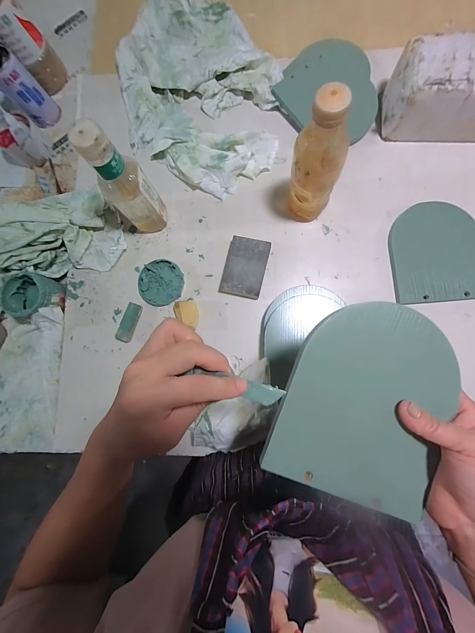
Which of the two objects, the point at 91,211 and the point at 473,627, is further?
the point at 91,211

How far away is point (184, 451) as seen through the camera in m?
0.46

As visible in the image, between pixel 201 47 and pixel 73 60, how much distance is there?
31.0cm

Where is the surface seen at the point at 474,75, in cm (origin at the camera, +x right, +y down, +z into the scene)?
(34.5, -35.1, 38.2)

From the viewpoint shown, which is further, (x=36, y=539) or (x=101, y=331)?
(x=101, y=331)

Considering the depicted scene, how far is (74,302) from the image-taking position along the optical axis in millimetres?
491

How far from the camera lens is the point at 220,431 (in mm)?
379

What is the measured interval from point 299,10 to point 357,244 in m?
0.52

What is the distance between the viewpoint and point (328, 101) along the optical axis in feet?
0.90

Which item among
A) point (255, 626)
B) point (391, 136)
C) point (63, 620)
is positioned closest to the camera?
point (255, 626)

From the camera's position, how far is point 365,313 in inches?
9.09

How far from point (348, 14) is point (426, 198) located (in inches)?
16.71

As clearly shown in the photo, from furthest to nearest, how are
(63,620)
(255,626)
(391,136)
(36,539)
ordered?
(391,136), (36,539), (63,620), (255,626)

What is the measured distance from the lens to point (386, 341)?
0.23m

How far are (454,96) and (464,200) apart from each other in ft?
0.52

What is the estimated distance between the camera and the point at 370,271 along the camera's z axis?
455 mm

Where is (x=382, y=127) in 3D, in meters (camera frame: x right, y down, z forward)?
(0.260, -0.338, 0.470)

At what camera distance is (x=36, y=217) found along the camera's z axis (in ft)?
1.48

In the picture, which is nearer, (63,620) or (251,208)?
(63,620)

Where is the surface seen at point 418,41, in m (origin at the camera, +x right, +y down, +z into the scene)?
(0.275, -0.417, 0.398)

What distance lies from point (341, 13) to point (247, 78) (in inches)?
10.16

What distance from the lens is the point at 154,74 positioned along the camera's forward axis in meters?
0.51

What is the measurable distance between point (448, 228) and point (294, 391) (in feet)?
1.41
